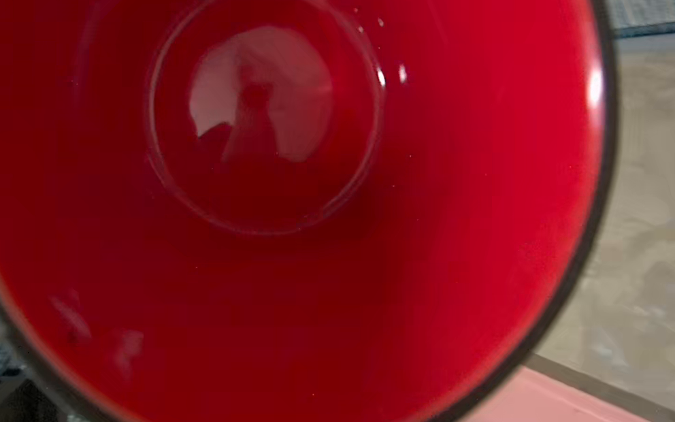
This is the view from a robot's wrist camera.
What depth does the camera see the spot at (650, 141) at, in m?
0.396 m

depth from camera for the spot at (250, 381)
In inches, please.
3.1 in

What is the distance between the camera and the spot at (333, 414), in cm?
7.3 cm

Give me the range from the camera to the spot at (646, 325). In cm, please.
34.8 cm

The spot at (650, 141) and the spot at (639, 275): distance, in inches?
4.1 in

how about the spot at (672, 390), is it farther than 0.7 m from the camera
no

